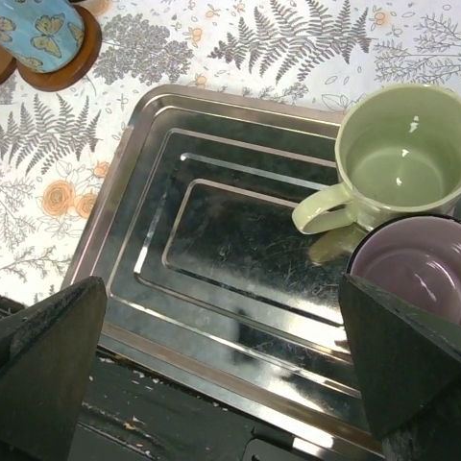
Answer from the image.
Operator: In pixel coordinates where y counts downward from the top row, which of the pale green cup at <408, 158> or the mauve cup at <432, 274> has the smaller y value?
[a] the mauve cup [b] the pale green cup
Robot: [b] the pale green cup
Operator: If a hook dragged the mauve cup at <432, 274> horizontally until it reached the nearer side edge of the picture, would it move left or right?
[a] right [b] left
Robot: [a] right
